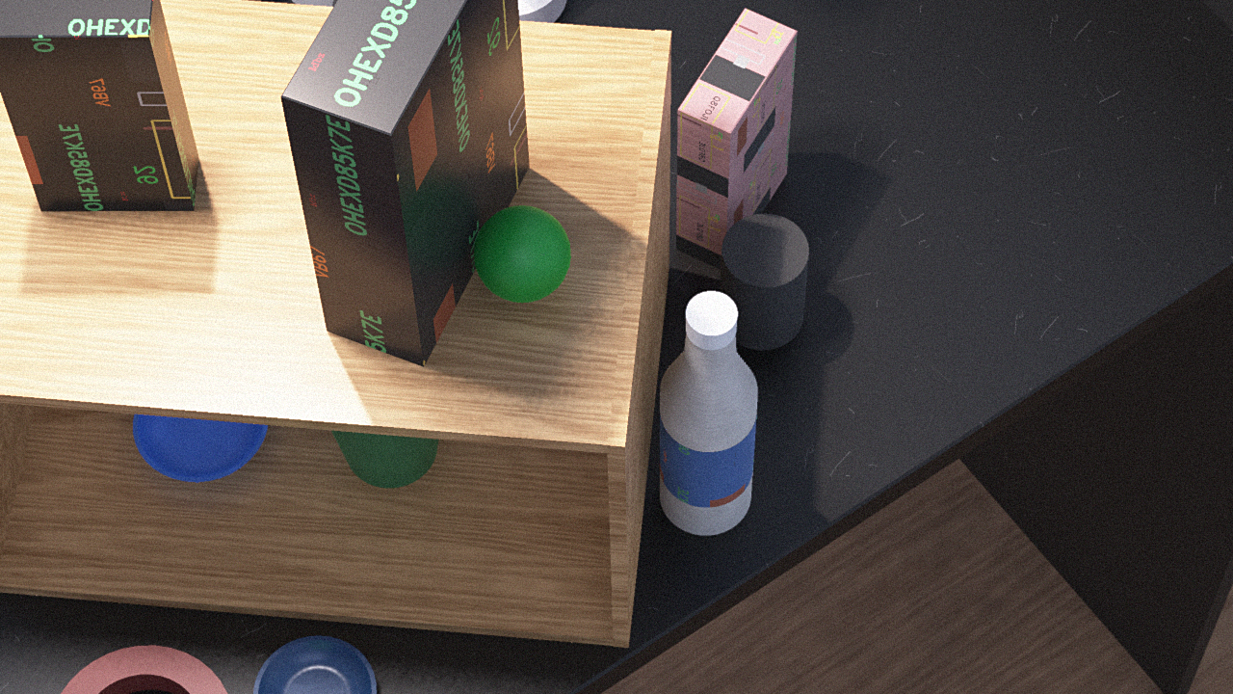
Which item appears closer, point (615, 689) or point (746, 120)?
point (746, 120)

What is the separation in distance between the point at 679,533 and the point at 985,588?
41.63 inches

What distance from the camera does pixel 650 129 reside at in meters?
1.673

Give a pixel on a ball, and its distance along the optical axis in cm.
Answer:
(522, 253), 157.1 cm

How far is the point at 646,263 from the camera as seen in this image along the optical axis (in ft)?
5.389

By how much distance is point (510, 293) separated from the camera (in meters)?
1.584

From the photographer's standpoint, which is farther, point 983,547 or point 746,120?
point 983,547

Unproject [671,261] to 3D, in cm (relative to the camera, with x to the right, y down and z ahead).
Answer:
(3.8, -5.9, 194.5)

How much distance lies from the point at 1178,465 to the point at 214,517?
992 millimetres

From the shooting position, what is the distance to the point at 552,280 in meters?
1.584

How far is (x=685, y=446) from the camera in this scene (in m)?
1.742

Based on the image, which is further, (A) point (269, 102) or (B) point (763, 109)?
(B) point (763, 109)

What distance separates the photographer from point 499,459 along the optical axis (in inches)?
73.17

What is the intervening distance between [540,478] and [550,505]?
0.068 feet

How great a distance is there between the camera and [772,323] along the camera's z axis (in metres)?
1.879

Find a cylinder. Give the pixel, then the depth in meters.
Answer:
[765,279], 1.842 meters

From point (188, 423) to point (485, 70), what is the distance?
46.4 cm

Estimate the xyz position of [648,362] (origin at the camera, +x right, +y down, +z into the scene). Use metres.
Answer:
(0.020, 0.010, 1.762)

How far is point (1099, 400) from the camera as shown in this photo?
2553 mm
